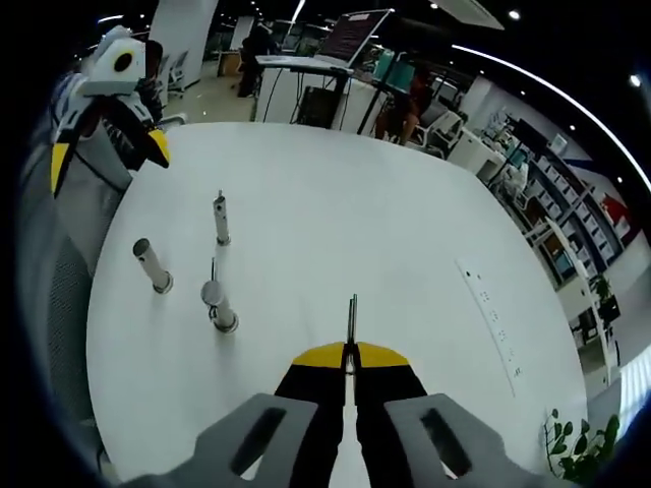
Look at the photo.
| measured depth of pixel (392, 318) | 0.24 meters |
| estimated depth of pixel (275, 105) | 1.54 meters |
| farthest of pixel (312, 105) and pixel (472, 126) | pixel (472, 126) |
| larger camera distance pixel (199, 170) or pixel (226, 100) | pixel (226, 100) |
| range to pixel (448, 264) | 0.34 meters |
| real distance pixel (312, 105) to pixel (448, 264) | 2.20 meters |
